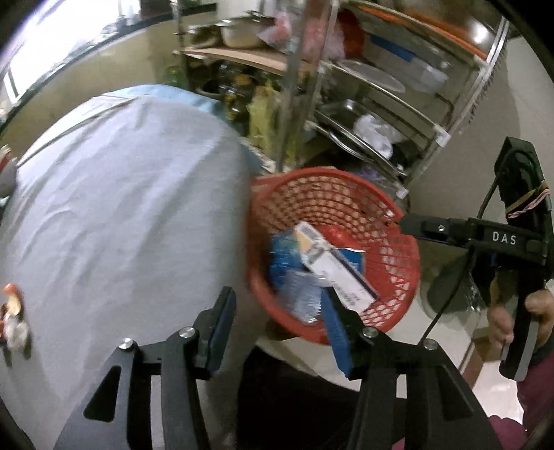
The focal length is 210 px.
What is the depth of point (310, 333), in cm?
19.8
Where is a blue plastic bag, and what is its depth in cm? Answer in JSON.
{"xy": [282, 262], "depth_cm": 29.2}
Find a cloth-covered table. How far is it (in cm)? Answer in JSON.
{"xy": [114, 215], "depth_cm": 18.3}
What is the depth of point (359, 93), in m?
0.675
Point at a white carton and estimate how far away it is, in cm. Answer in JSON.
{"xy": [332, 266], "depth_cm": 29.2}
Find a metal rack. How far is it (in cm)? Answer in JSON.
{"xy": [381, 103], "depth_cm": 64.3}
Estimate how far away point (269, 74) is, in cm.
59.4
